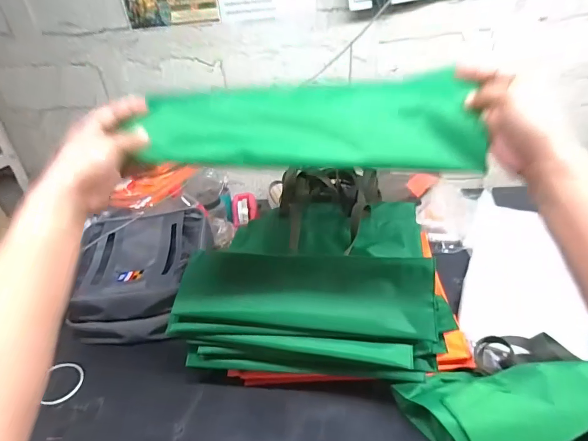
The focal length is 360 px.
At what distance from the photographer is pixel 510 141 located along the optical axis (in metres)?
0.295

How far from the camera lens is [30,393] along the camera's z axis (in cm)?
24.5

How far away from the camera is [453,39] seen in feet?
3.310

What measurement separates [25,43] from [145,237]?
83.5cm

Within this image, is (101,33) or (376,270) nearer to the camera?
(376,270)

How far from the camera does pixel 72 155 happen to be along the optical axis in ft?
1.072

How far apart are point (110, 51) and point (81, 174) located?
3.331 ft

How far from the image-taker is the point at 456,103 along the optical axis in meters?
0.333

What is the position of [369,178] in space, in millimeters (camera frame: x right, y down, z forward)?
(186, -101, 858)

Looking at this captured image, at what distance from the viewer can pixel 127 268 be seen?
0.742m

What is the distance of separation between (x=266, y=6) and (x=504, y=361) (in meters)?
1.043

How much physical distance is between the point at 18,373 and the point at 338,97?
0.338 metres

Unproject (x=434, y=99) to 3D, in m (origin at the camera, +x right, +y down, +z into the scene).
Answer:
(0.135, -0.115, 0.335)

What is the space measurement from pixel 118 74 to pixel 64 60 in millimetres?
164

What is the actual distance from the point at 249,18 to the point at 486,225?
88.2 centimetres

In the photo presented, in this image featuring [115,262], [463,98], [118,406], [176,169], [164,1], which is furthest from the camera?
[164,1]

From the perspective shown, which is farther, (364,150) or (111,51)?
(111,51)

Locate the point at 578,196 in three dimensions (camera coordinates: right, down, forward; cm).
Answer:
(20.2, -1.7, 24.3)

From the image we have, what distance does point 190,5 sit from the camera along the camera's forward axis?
1.046 meters

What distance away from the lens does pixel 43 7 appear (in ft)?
3.610

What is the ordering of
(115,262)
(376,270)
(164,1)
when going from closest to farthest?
(376,270), (115,262), (164,1)

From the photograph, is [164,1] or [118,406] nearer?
[118,406]

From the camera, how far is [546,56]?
977 millimetres
